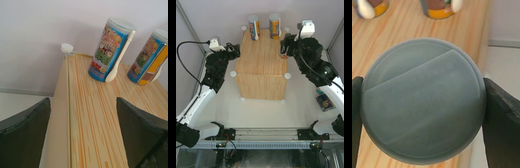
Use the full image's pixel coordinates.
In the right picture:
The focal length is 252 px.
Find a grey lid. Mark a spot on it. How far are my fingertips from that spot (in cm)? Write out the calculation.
Where the fingertips would meet: pixel (423, 82), depth ~ 14.9 cm
Grey lid: pixel (423, 112), depth ~ 12.8 cm
Forward = object depth - fingertip depth = 12.8 - 14.9 = -2.1 cm
Right of the fingertips ~ 0.0 cm
Down from the fingertips ~ 1.3 cm
Straight-line distance = sqrt(forward**2 + right**2 + down**2) = sqrt((-2.1)**2 + 0.0**2 + 1.3**2) = 2.5 cm
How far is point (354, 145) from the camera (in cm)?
11.4
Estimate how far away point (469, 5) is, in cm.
43.4
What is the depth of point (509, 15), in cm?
69.3
